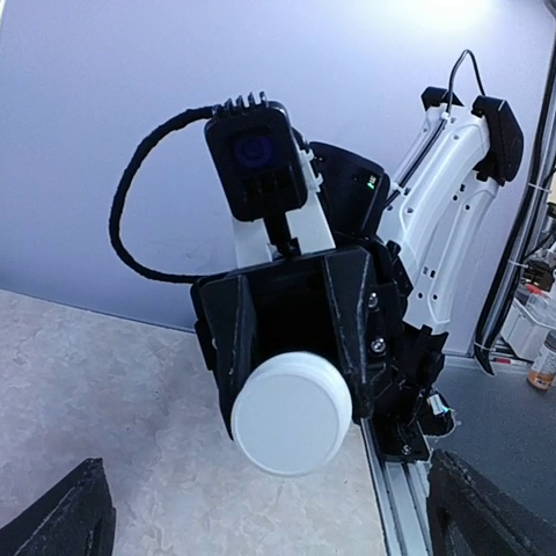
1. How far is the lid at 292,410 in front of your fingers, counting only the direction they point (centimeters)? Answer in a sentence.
The forward distance from the fingertips along the tool axis to the lid at 292,410 is 1.1 cm.
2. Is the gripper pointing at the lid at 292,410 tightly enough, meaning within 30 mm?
yep
